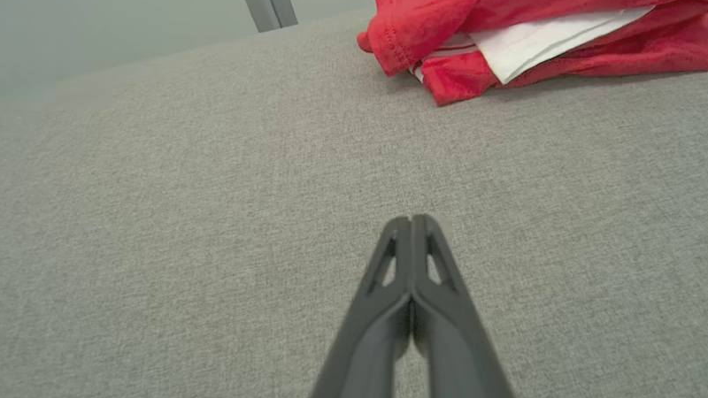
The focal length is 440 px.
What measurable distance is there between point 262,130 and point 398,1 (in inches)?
4.91

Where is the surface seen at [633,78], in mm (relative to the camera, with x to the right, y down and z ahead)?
(165, -72, 242)

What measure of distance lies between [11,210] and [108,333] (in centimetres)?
14.0

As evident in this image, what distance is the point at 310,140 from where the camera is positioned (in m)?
0.261

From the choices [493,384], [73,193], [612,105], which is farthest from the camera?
[73,193]

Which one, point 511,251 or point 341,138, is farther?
point 341,138

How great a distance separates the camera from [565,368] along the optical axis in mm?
150

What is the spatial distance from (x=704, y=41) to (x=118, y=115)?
39.7 cm

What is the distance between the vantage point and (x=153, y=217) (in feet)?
0.803

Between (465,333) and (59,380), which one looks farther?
(59,380)

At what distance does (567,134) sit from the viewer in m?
0.220

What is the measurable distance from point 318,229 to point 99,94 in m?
0.288

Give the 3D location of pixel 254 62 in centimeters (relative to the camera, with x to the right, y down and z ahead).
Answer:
(-8.0, -11.2, 36.2)

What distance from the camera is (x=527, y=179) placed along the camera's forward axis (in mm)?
205

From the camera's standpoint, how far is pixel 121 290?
0.216m

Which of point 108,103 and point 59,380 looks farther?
point 108,103

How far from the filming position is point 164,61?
0.421 m

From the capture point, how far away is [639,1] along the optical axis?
21.7 centimetres

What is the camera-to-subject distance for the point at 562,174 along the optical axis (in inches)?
7.99

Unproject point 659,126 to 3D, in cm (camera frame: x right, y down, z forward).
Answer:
(15.9, -3.8, 21.2)

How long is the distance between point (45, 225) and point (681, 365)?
1.037 feet

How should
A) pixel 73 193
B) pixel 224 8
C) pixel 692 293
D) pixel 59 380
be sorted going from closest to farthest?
pixel 692 293
pixel 59 380
pixel 73 193
pixel 224 8

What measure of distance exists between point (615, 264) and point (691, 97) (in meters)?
0.128
